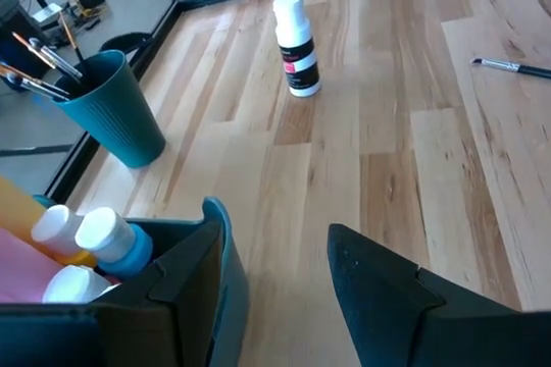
Which way should the teal cup slide to reach the farther side edge of the photo, left or right? right
Say someone nudges the teal cup straight toward the middle of the picture. Would it slide left or right? right
If the white bottle at [293, 36] were nudged slightly to the right from the camera's view, would the white bottle at [293, 36] and the small paint bottle at [112, 239] end up closer together or further apart? further apart
Suppose something hits the small paint bottle at [112, 239] on the side opposite the white bottle at [293, 36]. Does the small paint bottle at [112, 239] move right or left in the image? right
If a horizontal line swept down the image from its top edge, which would it touch first, the small paint bottle at [112, 239] or the teal cup? the teal cup
After a quarter turn clockwise of the image, which of the white bottle at [293, 36] or the small paint bottle at [112, 239] lies closer to the left edge? the small paint bottle
